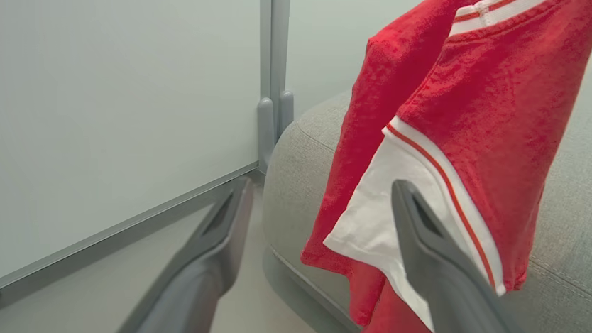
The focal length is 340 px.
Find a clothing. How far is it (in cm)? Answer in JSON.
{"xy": [473, 65], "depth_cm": 20.7}
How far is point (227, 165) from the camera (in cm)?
81.2
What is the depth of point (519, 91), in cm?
19.8
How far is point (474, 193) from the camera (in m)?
0.222
